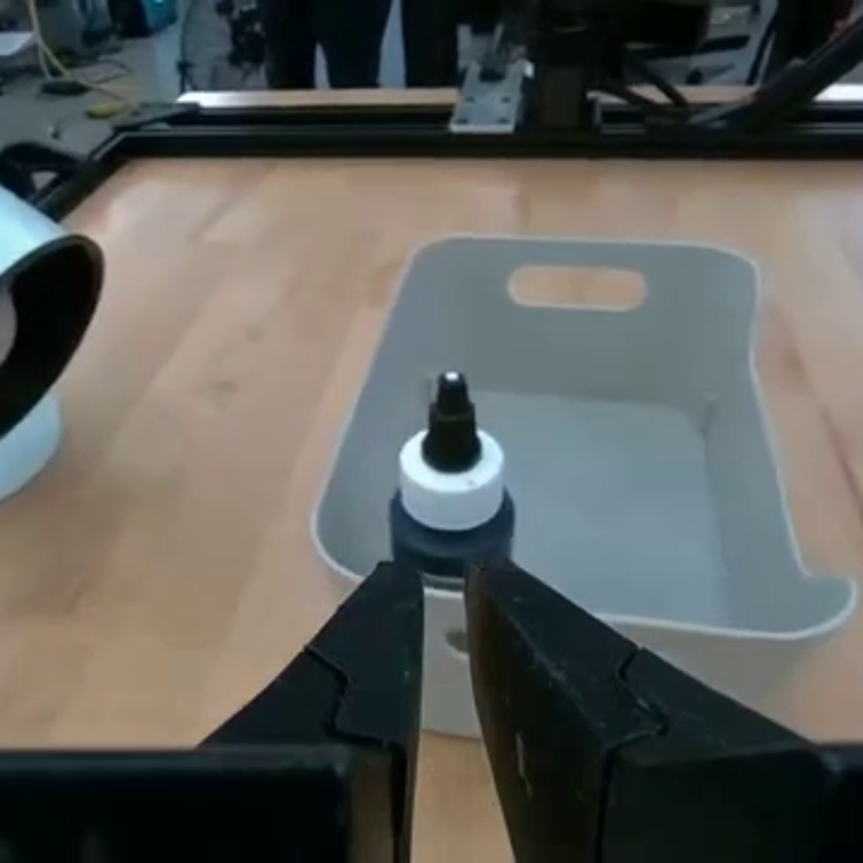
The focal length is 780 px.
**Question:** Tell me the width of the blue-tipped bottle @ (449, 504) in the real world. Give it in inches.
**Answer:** Close to 1.0 in.

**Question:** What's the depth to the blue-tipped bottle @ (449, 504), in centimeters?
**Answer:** About 19.7 cm from the camera.

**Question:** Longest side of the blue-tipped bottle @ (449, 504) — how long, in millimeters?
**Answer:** Around 56 mm long.

